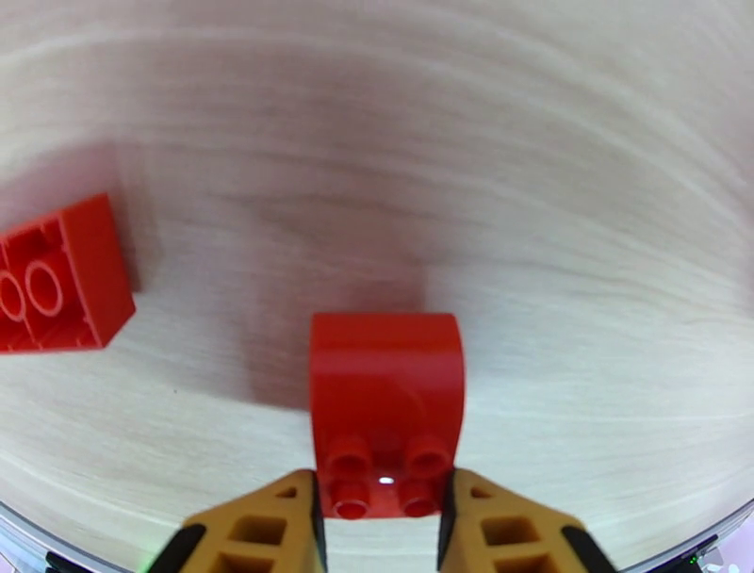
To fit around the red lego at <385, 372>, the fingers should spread 3.1 centimetres.
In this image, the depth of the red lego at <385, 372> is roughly 7.6 centimetres.
